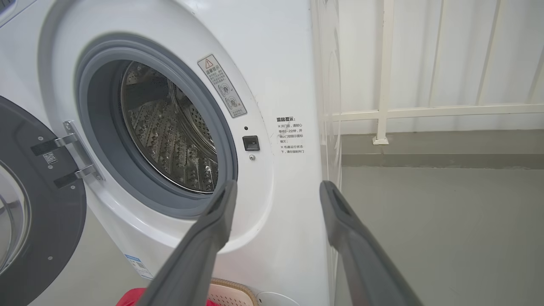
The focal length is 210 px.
Determine the distance from point column 299, row 282 to the white railing @ column 384, row 64.
approx. 79.3 centimeters
Tell me: point column 451, row 259 or point column 446, row 47, which is nearer the camera?
point column 451, row 259
Report the point-to-point distance between point column 502, row 167 and point column 451, row 259.
approx. 56.8 centimeters
How far back from point column 155, row 245 is the white railing @ column 384, row 64 along the optical axis?
approx. 31.4 centimeters
Could you estimate how far point column 290, row 14 is from the camera?
approx. 18.2 centimeters
How far is point column 393, row 25 away from point column 446, row 47?
approx. 24.6 centimeters
Farther one, point column 299, row 282 or point column 502, row 167?
point column 502, row 167
Along the viewing direction, how far away is point column 393, row 25?
approx. 69.8 centimeters
